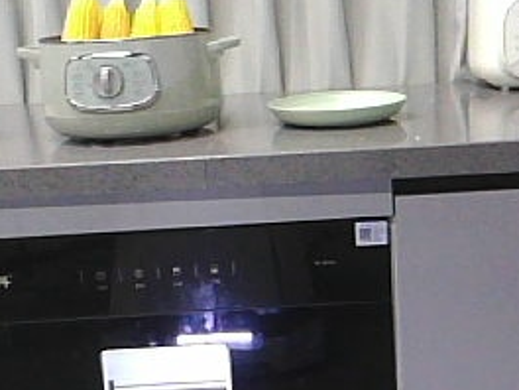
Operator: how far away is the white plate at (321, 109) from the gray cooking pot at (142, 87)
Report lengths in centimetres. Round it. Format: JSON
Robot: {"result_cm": 23}
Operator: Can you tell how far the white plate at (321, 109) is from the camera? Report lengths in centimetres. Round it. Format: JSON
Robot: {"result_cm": 130}
